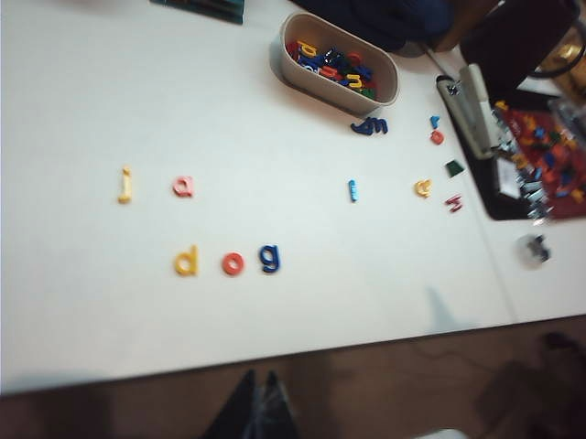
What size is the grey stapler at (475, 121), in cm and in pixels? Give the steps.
Real size ≈ 14.3 cm
Edges: (459, 80), (490, 158)
Size in the image = √((490 − 459)² + (158 − 80)²) = 84 px
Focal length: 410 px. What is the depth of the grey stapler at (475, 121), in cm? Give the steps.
Distance from the camera = focal length × real size / size in the image = 410 × 14.3 / 84 = 69.8 cm
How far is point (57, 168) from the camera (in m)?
0.43
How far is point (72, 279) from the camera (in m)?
0.40
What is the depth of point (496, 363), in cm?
145.5
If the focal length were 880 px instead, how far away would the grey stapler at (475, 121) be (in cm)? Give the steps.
Distance from the camera = focal length × real size / size in the image = 880 × 14.3 / 84 = 149.8 cm
